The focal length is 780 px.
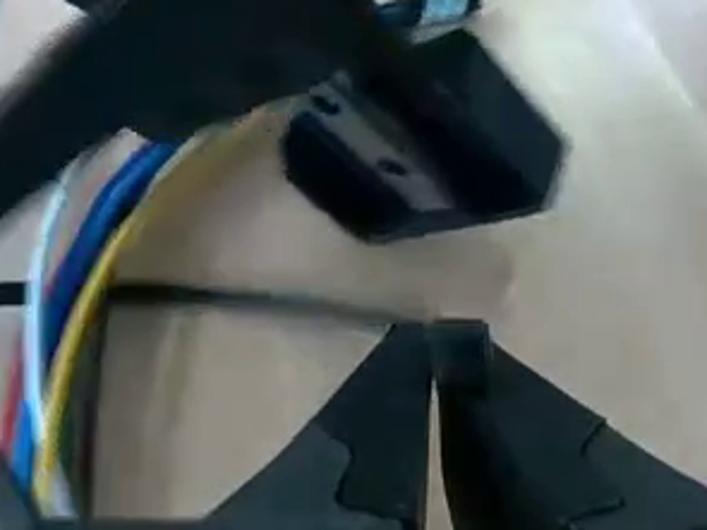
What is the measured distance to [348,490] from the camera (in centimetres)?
6.2

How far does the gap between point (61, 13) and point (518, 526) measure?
197mm

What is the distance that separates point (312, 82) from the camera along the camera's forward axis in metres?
0.131

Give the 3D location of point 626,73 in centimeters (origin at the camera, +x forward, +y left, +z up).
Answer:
(24.7, -8.8, 6.2)

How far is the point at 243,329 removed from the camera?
0.160m

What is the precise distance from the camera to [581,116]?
0.744 feet

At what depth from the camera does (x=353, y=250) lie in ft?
0.584

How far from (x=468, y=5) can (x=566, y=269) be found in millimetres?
98

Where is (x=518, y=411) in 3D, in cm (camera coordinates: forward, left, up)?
(7.7, -1.6, -1.4)

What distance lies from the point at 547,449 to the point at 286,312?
0.328ft

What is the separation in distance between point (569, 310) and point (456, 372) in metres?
0.096

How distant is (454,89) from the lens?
0.143 meters

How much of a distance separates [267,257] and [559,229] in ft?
0.246

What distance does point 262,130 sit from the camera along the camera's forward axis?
0.198m

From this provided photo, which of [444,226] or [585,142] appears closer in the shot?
[444,226]

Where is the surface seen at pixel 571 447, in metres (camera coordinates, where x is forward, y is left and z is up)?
(0.070, -0.019, -0.016)

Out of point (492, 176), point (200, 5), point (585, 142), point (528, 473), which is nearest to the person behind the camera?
point (528, 473)

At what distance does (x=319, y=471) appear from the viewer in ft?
0.214

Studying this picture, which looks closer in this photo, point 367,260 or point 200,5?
point 200,5

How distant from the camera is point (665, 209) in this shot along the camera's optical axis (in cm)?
20.7

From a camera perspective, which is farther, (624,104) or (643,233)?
(624,104)

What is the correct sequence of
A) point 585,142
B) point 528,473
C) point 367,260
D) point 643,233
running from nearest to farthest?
point 528,473
point 367,260
point 643,233
point 585,142

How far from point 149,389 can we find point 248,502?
0.092m
